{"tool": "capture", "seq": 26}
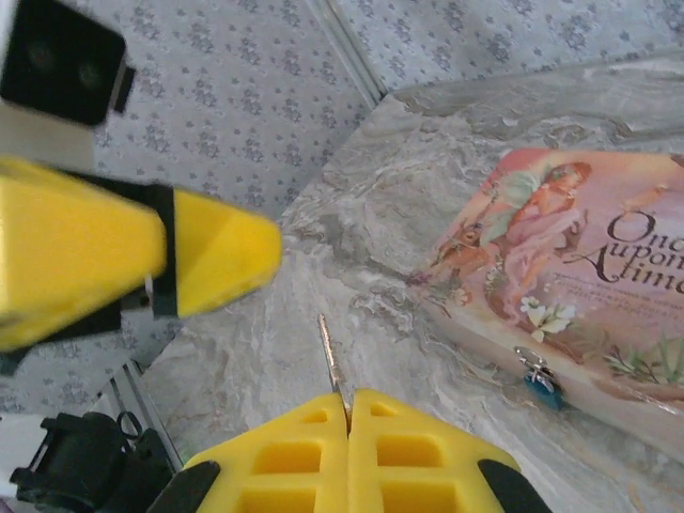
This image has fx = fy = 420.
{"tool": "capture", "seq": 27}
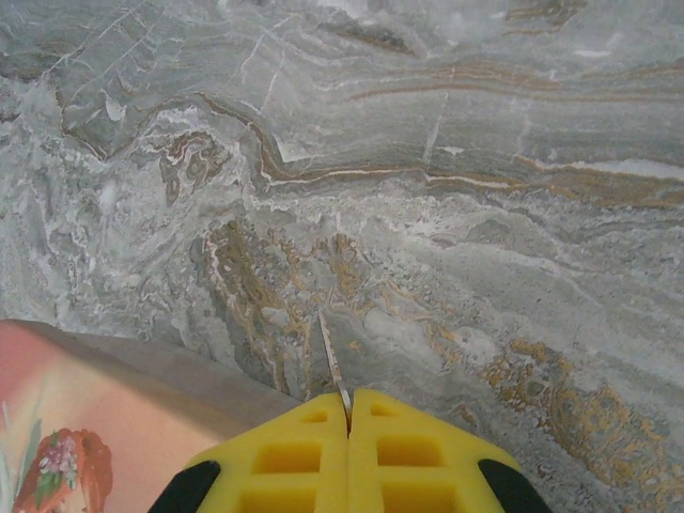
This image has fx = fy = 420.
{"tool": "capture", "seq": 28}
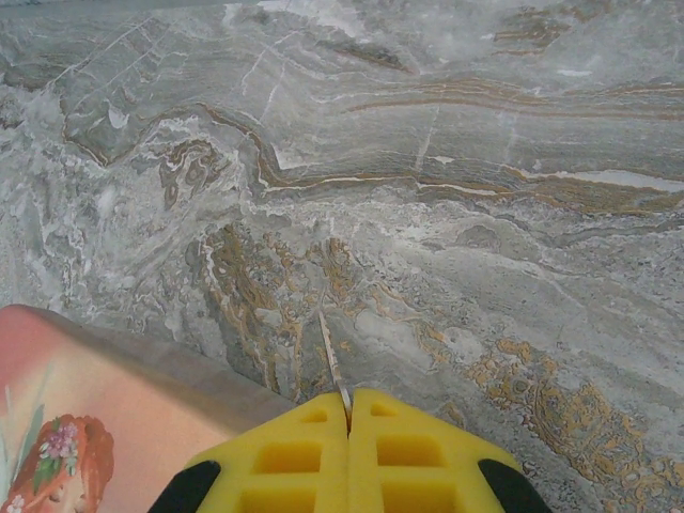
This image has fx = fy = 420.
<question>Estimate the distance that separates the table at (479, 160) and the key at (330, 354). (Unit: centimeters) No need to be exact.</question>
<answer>11 cm.</answer>
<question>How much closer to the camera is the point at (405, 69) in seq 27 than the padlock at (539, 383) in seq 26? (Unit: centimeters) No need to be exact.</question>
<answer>7 cm.</answer>
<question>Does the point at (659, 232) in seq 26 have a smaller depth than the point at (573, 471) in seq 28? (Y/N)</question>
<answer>N.</answer>
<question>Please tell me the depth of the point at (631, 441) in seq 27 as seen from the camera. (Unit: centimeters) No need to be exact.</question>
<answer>14 cm.</answer>
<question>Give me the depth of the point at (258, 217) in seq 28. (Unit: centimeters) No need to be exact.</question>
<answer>23 cm.</answer>
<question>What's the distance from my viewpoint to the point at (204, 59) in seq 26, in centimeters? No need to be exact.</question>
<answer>69 cm.</answer>
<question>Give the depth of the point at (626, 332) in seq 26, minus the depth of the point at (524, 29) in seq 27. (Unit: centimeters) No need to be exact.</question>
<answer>4 cm.</answer>
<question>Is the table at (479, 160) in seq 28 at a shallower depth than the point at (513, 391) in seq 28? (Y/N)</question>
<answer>N.</answer>
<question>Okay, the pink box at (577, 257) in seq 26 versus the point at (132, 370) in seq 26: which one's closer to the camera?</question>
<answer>The pink box at (577, 257) in seq 26.</answer>
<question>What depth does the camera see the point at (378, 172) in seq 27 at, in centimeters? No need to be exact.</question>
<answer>20 cm.</answer>
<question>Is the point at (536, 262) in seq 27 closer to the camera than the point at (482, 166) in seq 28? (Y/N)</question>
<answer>Y.</answer>
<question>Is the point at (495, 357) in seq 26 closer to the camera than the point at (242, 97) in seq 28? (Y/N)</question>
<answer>N.</answer>
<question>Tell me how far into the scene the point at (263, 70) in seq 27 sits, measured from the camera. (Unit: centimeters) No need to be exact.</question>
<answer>25 cm.</answer>
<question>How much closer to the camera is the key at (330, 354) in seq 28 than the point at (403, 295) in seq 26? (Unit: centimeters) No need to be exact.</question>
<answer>29 cm.</answer>
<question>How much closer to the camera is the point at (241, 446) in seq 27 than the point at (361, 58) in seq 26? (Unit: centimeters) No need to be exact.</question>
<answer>76 cm.</answer>
